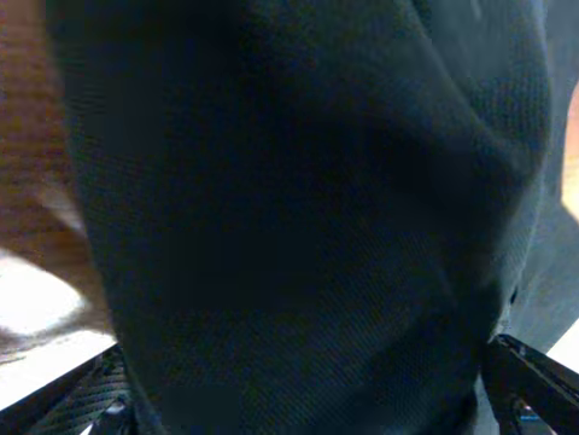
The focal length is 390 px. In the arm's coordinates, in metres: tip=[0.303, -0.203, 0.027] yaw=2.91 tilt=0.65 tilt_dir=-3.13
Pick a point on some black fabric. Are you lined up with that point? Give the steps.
Black fabric: at (317, 139)
Spot straight below the gripper: (308, 350)
Offset right in the image ≈ 0.012 m
Offset up in the image ≈ 0.050 m
Image right, in the arm's axes = (cos(yaw), sin(yaw)) = (cos(2.91), sin(2.91)) = (-0.973, 0.230)
Image up, in the arm's axes = (-sin(yaw), cos(yaw)) = (-0.230, -0.973)
Move = offset right * image right + offset up * image up = 0.012 * (-0.973, 0.230) + 0.050 * (-0.230, -0.973) = (-0.023, -0.046) m
Goal = tip + move = (0.303, -0.203) + (-0.023, -0.046) = (0.280, -0.249) m
Length of the move = sqrt((-0.023)^2 + (-0.046)^2) = 0.051 m
Lined up (within 0.02 m)? 0.051 >= 0.02, so no
